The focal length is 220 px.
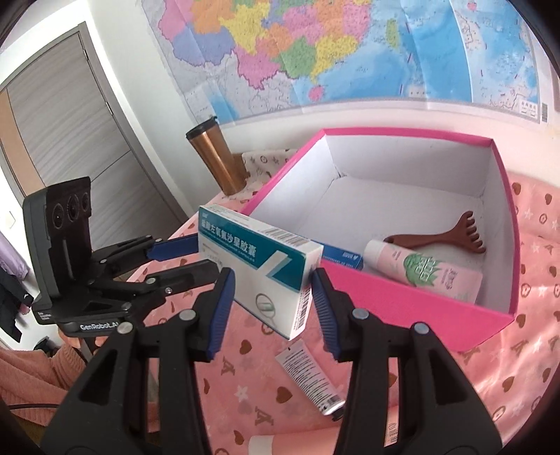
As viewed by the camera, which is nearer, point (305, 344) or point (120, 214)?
point (305, 344)

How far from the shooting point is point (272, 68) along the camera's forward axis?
0.364 metres

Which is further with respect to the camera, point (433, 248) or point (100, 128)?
point (100, 128)

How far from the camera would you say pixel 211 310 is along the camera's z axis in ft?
0.265

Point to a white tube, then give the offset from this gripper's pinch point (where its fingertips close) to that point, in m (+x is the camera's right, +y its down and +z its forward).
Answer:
(308,375), offset (0.035, 0.118, 0.045)

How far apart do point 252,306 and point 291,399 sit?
0.138 m

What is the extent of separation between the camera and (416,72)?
0.205m

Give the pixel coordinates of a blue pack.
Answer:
[341,257]

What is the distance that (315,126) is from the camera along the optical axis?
41.0cm

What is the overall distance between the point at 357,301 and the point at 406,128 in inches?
10.02

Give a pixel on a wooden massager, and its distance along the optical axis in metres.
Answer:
(452,238), 0.205 metres

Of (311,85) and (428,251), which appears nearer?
(428,251)

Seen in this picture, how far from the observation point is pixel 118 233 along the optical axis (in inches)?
47.19

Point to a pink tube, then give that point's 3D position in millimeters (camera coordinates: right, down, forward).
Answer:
(420,270), at (157, 53, 185)

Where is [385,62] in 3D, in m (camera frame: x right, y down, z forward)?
(0.172, -0.239, 0.227)

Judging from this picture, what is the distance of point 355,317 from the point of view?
0.241 ft

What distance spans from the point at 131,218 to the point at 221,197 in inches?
42.40

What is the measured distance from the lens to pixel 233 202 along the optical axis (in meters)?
0.518

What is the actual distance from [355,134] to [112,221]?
4.842 ft

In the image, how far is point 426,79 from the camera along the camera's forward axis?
20.0cm

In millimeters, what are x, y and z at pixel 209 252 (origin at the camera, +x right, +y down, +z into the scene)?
(-51, 26, 168)
